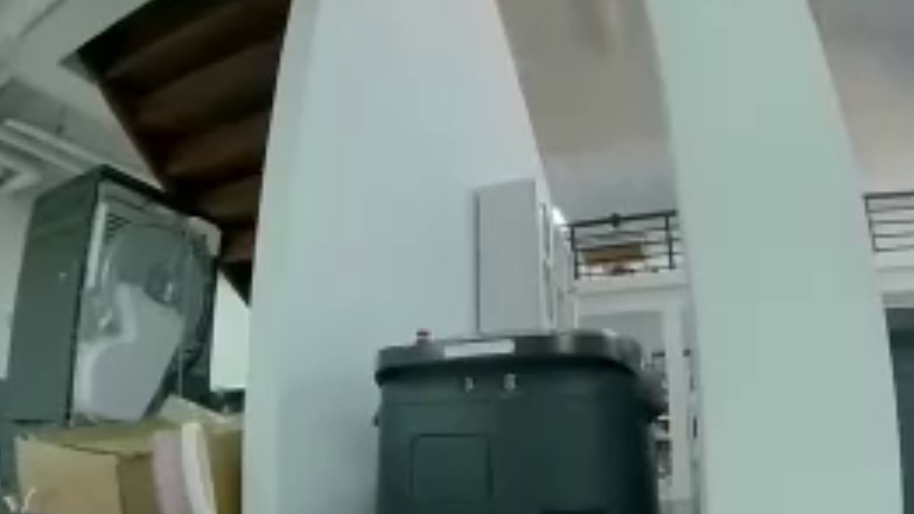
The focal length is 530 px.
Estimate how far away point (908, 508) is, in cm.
70.5
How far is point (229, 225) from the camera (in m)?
2.513
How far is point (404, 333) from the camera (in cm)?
149.6
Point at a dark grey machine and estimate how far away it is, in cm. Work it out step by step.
Pixel: (520, 445)
Opposite edges: (379, 473), (656, 473)
Span in the image = 656 - 379 = 277 px
Physical span ≈ 51.4 cm
Depth = focal length · physical span / span in the image = 530 · 51.4 / 277 = 98.3 cm
